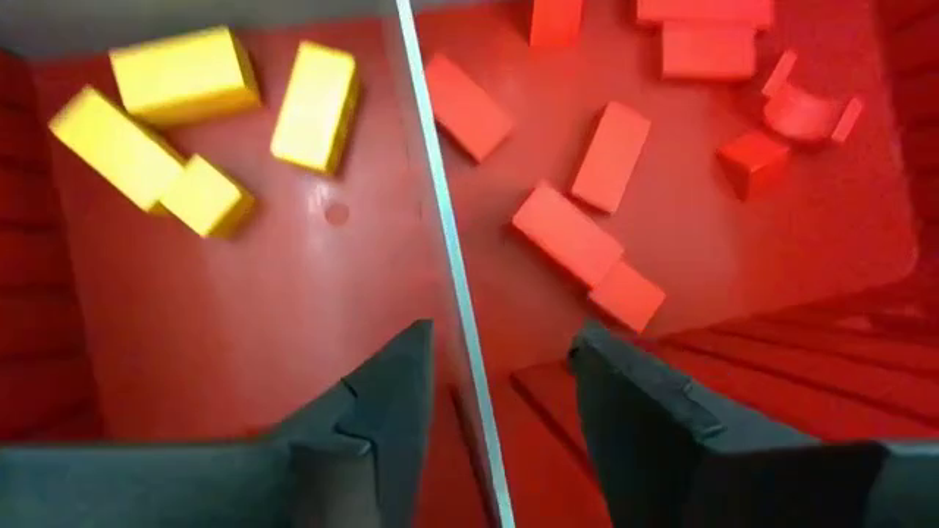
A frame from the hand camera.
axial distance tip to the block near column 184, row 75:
16.1 centimetres.
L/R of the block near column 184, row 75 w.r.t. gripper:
Left.
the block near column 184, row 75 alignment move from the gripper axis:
Left 15.3 centimetres, up 6.0 centimetres.
